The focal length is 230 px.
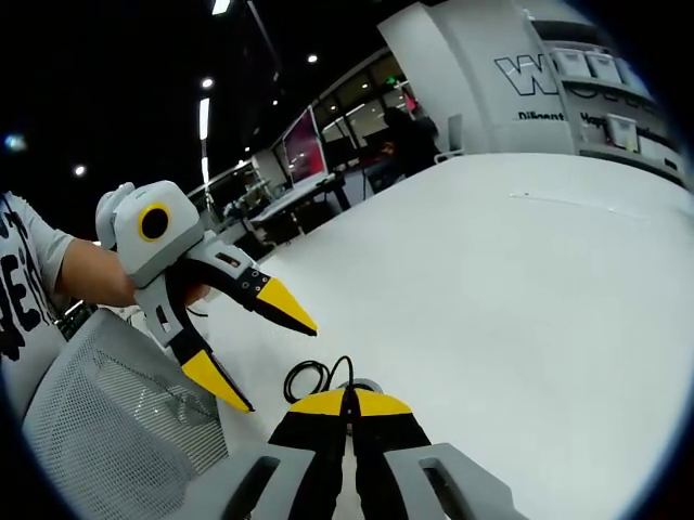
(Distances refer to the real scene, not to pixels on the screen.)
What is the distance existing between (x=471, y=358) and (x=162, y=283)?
24.2 cm

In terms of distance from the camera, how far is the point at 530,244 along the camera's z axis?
0.210 meters

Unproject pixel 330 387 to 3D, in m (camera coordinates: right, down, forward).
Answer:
(-0.016, 0.094, 0.176)

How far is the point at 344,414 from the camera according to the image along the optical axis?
0.252ft

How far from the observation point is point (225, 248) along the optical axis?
0.167 m

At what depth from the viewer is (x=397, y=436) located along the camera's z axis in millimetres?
61

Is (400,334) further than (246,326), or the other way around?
(246,326)

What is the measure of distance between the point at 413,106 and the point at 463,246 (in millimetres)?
2411

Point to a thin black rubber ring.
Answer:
[291, 381]

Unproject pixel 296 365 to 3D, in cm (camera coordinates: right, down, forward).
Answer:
(-5.2, 8.9, 20.9)

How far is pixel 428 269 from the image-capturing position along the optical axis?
25.8 cm

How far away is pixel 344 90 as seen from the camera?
108.16 inches

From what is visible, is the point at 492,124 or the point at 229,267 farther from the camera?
the point at 492,124

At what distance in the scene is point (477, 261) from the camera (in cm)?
23.1

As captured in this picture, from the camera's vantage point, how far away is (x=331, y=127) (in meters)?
3.184

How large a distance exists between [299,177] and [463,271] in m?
0.726

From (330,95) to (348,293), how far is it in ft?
13.176

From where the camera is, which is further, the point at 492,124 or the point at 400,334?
the point at 492,124
